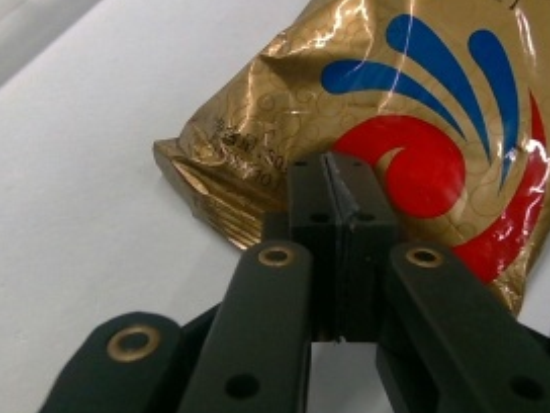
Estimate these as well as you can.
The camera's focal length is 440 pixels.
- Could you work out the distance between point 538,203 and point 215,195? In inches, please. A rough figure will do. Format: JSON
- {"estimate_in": 3}
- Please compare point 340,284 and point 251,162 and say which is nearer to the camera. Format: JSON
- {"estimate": "point 340,284"}
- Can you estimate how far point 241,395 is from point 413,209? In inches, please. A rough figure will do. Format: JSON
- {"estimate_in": 2}
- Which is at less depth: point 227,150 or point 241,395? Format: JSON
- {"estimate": "point 241,395"}
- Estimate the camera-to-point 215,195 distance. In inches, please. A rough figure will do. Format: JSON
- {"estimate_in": 4}
